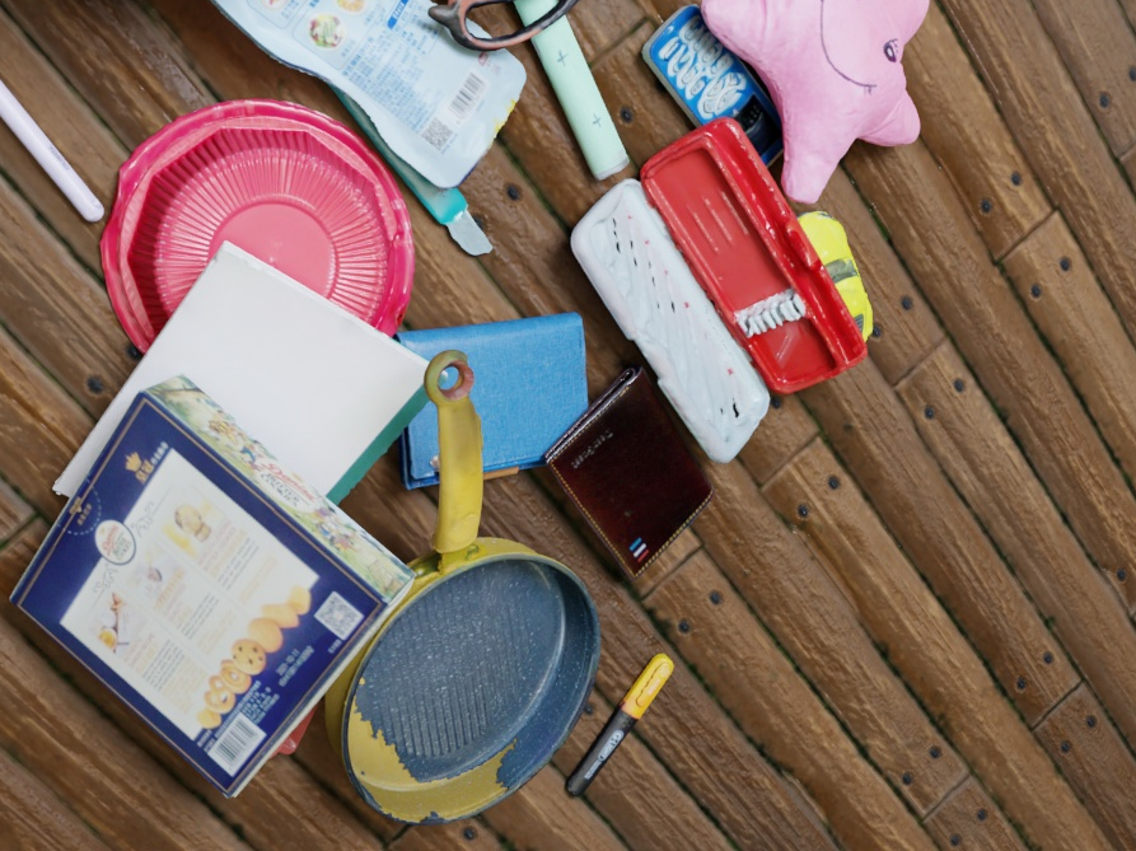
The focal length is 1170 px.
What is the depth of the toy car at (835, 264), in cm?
82.9
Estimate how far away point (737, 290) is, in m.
0.754
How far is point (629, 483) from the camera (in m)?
0.793
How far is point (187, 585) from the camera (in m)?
0.649
